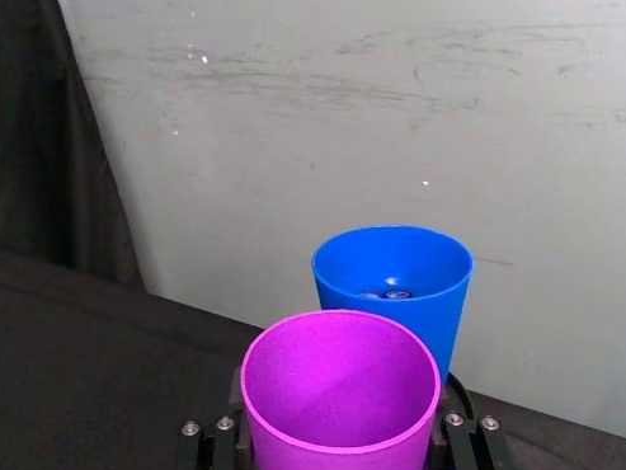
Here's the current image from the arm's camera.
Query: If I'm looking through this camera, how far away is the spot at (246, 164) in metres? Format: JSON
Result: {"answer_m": 0.730}
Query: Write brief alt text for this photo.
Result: Two colourful cups before a scuffed grey panel
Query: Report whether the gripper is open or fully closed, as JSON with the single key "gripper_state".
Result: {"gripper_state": "open"}
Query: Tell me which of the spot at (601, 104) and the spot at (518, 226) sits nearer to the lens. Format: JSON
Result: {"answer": "spot at (601, 104)"}
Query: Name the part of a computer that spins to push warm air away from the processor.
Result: The cooling fan
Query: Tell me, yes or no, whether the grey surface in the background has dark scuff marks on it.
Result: Yes, it does.
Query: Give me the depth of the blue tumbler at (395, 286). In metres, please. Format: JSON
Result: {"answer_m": 0.235}
